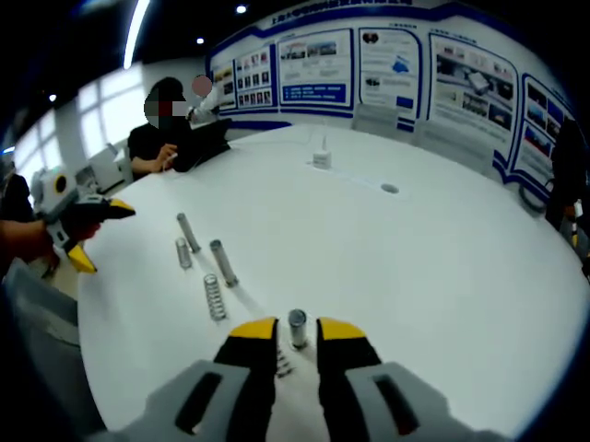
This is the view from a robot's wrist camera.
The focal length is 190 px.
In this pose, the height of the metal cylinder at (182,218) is 56 millimeters.
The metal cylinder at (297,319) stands 57 millimeters high.
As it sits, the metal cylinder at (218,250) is 56 millimeters tall.
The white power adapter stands 42 millimeters high.
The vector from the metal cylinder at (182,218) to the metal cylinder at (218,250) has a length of 83 millimeters.
